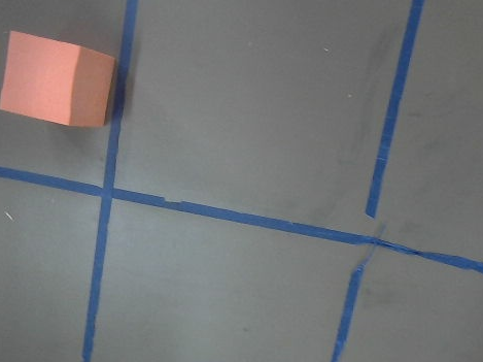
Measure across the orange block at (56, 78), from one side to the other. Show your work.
True span ≈ 6.1 cm
Edge pixels: (48, 119), (65, 42)
Apparent span = √((65 - 48)² + (119 - 42)²) = 79 px
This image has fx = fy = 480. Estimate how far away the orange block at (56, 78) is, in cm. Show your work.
Distance = focal length × true span / apparent span = 480 × 6.1 / 79 = 37.1 cm
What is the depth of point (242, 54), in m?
0.417
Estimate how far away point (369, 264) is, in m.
0.444
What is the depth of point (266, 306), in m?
0.459
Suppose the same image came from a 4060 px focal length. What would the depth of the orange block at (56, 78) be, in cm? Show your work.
Distance = focal length × true span / apparent span = 4060 × 6.1 / 79 = 313.5 cm
